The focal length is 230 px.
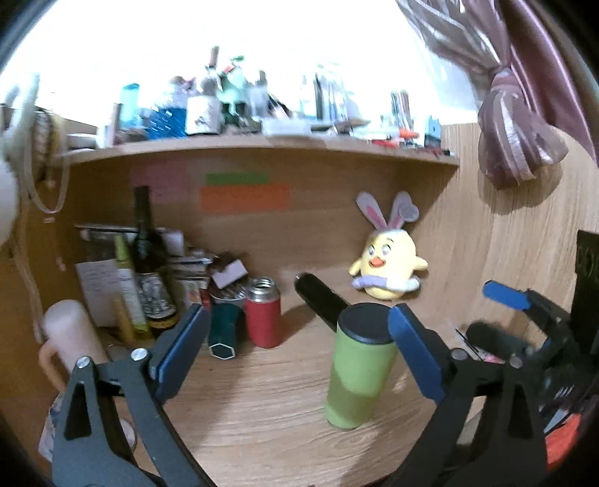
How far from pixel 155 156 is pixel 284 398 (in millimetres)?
436

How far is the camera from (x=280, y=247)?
580 millimetres

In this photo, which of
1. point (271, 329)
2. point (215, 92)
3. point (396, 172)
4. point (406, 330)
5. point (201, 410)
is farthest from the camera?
point (396, 172)

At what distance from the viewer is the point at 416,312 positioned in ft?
1.634

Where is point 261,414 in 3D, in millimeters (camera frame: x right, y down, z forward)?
(-54, 244, 256)

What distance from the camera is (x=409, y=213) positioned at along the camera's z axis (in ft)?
1.818

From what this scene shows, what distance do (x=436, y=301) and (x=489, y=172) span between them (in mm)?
346

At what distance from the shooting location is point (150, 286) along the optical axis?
0.317 metres

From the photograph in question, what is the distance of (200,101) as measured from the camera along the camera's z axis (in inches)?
10.66

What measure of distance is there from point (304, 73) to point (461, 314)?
0.655m

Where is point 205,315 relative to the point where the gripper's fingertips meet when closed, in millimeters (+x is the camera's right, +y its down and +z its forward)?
(-48, 2, -24)

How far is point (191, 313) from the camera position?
98 mm

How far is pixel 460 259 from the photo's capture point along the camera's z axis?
1.375ft

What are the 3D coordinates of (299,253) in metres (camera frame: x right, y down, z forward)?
(0.000, 0.027, 0.600)

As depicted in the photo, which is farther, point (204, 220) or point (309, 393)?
point (204, 220)

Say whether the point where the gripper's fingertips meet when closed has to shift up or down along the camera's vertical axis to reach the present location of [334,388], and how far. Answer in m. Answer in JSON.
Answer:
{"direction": "down", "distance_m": 0.124}

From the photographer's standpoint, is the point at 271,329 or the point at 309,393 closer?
the point at 309,393

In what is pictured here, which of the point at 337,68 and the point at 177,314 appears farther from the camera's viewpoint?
the point at 337,68

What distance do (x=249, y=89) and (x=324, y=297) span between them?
0.447 meters

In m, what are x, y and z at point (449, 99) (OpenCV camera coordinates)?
(0.390, -0.373, 0.415)

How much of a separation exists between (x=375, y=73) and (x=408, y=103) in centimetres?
15.1

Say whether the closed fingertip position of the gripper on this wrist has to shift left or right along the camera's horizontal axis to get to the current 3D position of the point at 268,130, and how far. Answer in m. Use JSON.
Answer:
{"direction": "left", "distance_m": 0.040}

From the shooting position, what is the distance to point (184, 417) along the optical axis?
0.226 metres

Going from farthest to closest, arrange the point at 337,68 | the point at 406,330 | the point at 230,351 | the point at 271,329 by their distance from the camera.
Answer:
the point at 337,68 → the point at 271,329 → the point at 230,351 → the point at 406,330

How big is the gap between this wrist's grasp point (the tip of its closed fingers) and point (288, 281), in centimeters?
49.1

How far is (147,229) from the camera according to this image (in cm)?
31.5

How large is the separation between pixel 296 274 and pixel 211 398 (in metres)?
0.395
